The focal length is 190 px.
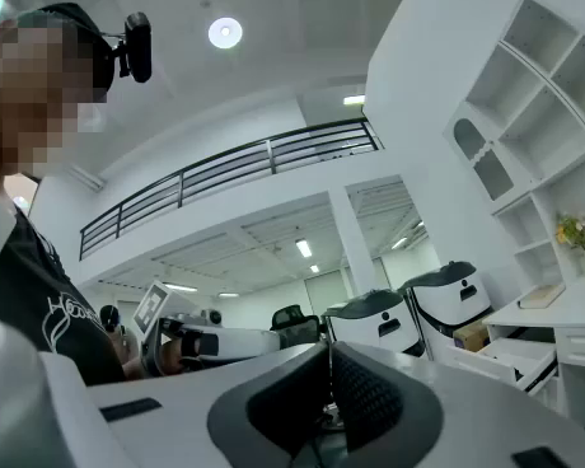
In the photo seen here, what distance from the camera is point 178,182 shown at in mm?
3150

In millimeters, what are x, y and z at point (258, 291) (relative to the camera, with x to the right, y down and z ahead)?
(-1040, 1720, 5660)

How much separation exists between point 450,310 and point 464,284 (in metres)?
0.23

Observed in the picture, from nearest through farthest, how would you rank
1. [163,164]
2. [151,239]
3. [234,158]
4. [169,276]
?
[151,239] → [234,158] → [163,164] → [169,276]

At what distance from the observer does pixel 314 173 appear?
244.7 cm

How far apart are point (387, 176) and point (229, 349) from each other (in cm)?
265.5

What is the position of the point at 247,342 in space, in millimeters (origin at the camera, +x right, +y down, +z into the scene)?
(-43, 95, 157)

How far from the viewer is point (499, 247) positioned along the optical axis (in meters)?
0.94

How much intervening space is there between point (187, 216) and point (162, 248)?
663 millimetres

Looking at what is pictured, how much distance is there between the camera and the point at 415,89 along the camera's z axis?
55.27 inches

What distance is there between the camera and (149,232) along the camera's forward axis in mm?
2699

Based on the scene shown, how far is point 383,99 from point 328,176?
129.8cm

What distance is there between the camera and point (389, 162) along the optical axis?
2.35m

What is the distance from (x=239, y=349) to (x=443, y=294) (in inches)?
57.37

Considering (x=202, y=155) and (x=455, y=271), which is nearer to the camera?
(x=455, y=271)

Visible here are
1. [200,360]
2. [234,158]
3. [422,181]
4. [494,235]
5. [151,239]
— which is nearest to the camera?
[200,360]

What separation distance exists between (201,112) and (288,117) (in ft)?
5.82

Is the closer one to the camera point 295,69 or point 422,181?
point 422,181

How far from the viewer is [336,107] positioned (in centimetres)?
393.2

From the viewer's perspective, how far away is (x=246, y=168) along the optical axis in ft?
9.75

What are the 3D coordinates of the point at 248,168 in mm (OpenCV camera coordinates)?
(-698, -1017, 2964)

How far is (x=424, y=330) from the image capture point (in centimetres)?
116.7
